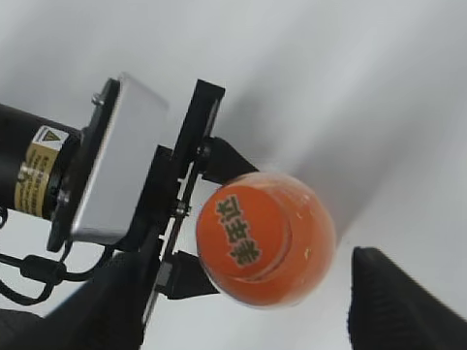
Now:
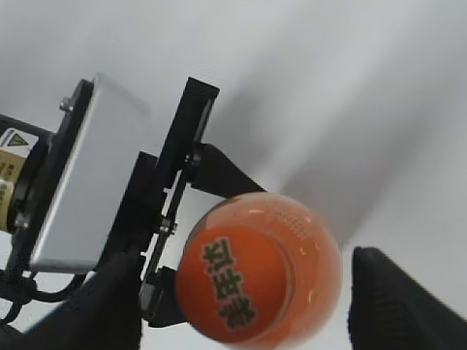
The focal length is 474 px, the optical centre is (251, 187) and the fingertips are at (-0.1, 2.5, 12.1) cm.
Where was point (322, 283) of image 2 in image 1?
[316, 244]
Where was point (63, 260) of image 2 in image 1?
[99, 229]
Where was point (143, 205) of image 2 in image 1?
[162, 188]
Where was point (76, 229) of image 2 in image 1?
[109, 203]
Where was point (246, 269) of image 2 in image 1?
[251, 219]
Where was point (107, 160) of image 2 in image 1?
[132, 146]
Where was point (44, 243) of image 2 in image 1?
[83, 214]
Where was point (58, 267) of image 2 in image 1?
[94, 235]
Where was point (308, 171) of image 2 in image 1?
[308, 166]
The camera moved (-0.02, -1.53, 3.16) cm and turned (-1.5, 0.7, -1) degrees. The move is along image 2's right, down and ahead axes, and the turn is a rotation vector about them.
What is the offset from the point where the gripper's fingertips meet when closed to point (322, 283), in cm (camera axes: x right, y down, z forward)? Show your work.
In image 1: (316, 244)
Lens distortion: small
Corrected for the turn = (316, 244) rotated by (1.5, -0.7, 1) degrees = (309, 232)
Parallax in y = 232 - 283 = -51 px
Pixels from centre = 232 - 187 = 45 px
Depth = (focal length * move down - pixels from centre * move ahead) / parallax = (474 * (-1.53) - 45 * 3.16) / (-51) = (-725.22 - 142.2) / (-51) = -867.42 / (-51) = 17.0 cm
Right of the camera = (x - centre x) * depth / focal length = (322 - 251) * 17.0 / 474 = 2.5 cm
Down from the camera = (y - centre y) * depth / focal length = (283 - 187) * 17.0 / 474 = 3.4 cm
Offset = (right, down, depth) - fingertips = (2.5, 3.4, 17.0) - (-0.1, 2.5, 12.1) = (2.6, 0.9, 4.9) cm
Between the fingers? no
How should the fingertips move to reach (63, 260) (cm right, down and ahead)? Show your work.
In image 1: (99, 229)
Lens distortion: small
Corrected for the turn = (99, 229) rotated by (1.5, -0.7, 1) degrees = (92, 214)
Parallax in y = 214 - 260 = -46 px
Pixels from centre = 214 - 187 = 27 px
Depth = (focal length * move down - pixels from centre * move ahead) / parallax = (474 * (-1.53) - 27 * 3.16) / (-46) = (-725.22 - 85.32) / (-46) = -810.54 / (-46) = 17.6 cm
Right of the camera = (x - centre x) * depth / focal length = (63 - 251) * 17.6 / 474 = -7.0 cm
Down from the camera = (y - centre y) * depth / focal length = (260 - 187) * 17.6 / 474 = 2.7 cm
Offset = (right, down, depth) - fingertips = (-7.0, 2.7, 17.6) - (-0.1, 2.5, 12.1) = (-6.9, 0.2, 5.5) cm
Between the fingers? no
